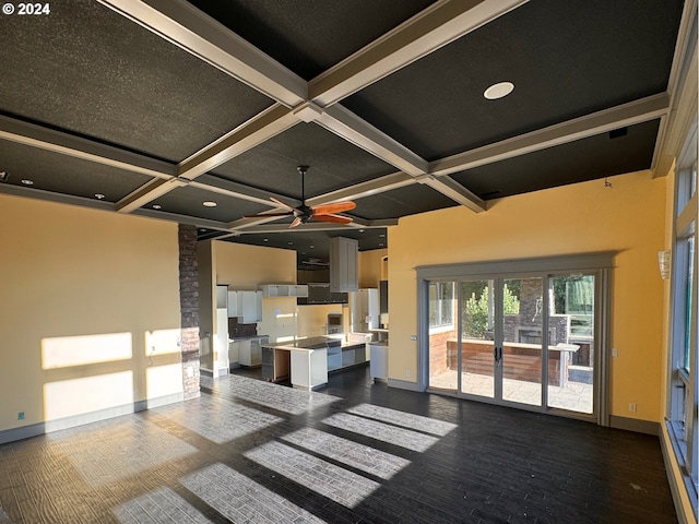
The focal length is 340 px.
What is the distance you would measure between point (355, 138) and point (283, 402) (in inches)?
191

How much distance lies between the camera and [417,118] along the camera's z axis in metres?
3.21

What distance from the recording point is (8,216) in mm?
4801

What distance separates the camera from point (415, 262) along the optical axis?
693 cm

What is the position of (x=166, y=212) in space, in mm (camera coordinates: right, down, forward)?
(-3445, -936, 6430)

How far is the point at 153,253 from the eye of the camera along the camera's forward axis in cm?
625

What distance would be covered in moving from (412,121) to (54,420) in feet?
21.1

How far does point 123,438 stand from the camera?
15.5ft

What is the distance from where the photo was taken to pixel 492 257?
5984 millimetres

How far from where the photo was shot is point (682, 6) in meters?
1.92

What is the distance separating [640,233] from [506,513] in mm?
4029

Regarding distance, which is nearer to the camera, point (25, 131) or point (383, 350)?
point (25, 131)

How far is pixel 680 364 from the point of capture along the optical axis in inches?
141

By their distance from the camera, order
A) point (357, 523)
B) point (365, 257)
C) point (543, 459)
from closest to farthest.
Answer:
point (357, 523)
point (543, 459)
point (365, 257)

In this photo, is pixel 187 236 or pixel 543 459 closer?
pixel 543 459

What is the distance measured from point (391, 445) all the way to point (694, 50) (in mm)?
4510

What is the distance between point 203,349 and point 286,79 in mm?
7466

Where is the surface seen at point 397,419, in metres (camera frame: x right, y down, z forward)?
(0.72, 2.40, 5.19)

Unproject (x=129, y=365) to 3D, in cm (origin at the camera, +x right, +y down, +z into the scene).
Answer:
(-374, 176, 581)

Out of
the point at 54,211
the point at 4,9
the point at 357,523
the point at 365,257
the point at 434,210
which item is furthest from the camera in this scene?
the point at 365,257

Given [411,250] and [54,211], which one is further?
[411,250]

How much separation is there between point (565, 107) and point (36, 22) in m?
3.88

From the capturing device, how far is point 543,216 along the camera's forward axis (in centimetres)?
547
